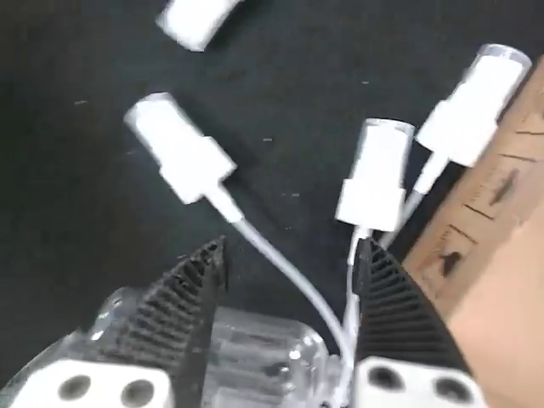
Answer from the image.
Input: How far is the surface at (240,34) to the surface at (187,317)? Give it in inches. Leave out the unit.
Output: 4.0
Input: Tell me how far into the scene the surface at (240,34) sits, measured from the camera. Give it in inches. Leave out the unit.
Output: 5.6
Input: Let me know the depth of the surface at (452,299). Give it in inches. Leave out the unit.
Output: 4.9
